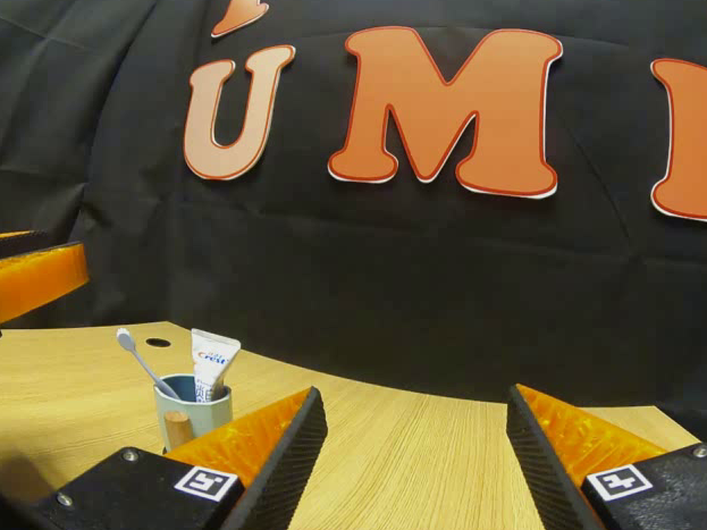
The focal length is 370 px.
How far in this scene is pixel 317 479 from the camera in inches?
11.34

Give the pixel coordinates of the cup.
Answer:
(184, 401)

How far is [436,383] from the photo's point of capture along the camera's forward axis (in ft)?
1.674

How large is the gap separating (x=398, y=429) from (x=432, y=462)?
0.082 meters

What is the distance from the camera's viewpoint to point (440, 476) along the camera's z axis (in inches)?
11.72

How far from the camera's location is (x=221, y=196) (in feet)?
1.939

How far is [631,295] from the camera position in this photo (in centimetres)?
37.7

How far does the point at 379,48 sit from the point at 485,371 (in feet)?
1.812

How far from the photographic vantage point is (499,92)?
0.387 m

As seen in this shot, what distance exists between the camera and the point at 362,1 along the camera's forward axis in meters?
0.434

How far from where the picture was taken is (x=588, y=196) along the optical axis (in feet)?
1.239

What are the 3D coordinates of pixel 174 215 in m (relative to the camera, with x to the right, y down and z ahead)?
(-0.356, -0.102, 0.646)

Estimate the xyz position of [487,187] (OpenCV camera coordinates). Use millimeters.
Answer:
(166, -109, 422)

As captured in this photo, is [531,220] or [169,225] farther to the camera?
[169,225]

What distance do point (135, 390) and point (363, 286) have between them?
37.1cm

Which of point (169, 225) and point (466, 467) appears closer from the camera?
point (466, 467)

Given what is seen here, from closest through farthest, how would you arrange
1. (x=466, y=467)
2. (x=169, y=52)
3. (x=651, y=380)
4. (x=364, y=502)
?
(x=364, y=502) < (x=466, y=467) < (x=651, y=380) < (x=169, y=52)

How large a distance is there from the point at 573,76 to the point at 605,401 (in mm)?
535

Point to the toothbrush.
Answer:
(129, 345)
